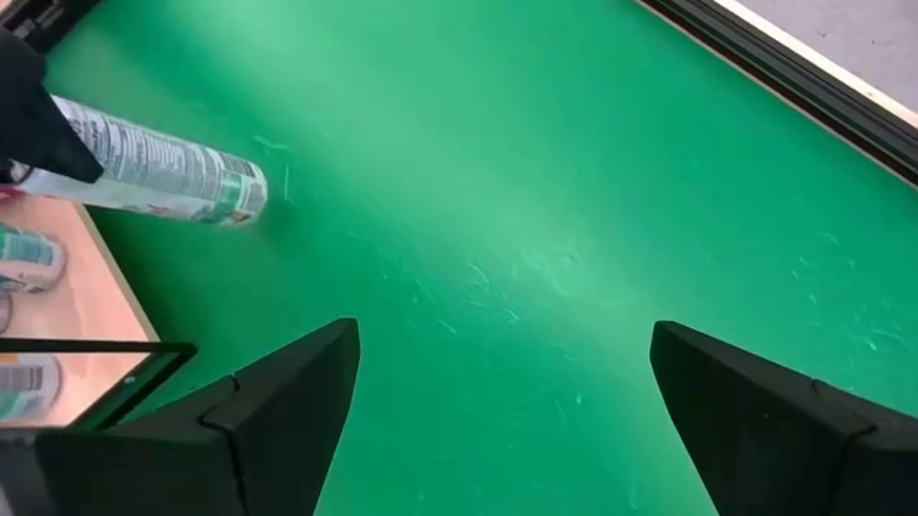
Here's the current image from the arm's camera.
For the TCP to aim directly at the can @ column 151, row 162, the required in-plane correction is 21.7 cm to the left and 0.9 cm up.
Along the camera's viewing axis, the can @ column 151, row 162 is 30.2 cm out.
